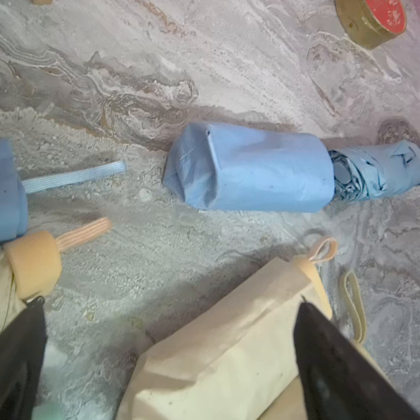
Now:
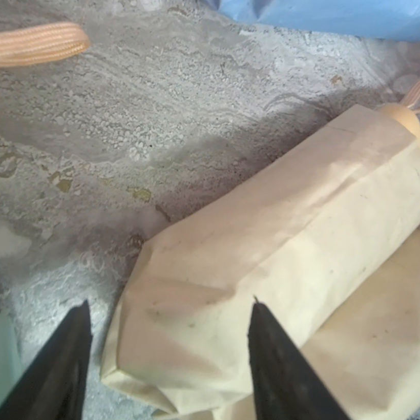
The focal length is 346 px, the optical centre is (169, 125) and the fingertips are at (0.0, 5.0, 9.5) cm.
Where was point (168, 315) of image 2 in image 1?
[156, 395]
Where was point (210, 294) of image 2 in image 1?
[180, 383]
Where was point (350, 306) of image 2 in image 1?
[277, 406]
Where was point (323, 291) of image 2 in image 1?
[253, 388]
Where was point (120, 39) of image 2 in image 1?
[127, 219]
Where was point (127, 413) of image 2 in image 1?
out of view
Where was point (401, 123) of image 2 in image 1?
[303, 270]
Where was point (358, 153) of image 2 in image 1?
[273, 292]
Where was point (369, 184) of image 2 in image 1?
[280, 313]
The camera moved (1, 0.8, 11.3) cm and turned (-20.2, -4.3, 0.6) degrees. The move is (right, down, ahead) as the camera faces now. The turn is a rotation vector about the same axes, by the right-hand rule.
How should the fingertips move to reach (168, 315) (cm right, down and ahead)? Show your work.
Match in image 1: (156, 395)
Lens distortion: small, but non-square pixels can throw off triangulation
Estimated depth ~ 11.4 cm
Right of the camera ~ 0.0 cm
Down from the camera ~ 5.9 cm
Offset = (right, down, depth) - fingertips = (0.0, 5.9, 11.4) - (0.0, 5.0, 9.5) = (0.0, 0.9, 1.9) cm
Would closing now pinch that exact spot? maybe
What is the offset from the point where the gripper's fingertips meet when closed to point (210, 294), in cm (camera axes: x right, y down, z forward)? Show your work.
Match in image 1: (180, 383)
Lens distortion: small, but non-square pixels can throw off triangulation
Estimated depth ~ 11.6 cm
Right of the camera ~ 1.4 cm
Down from the camera ~ 5.3 cm
Offset = (right, down, depth) - fingertips = (1.4, 5.3, 11.6) - (0.0, 5.0, 9.5) = (1.4, 0.3, 2.1) cm
Would closing now pinch that exact spot? no
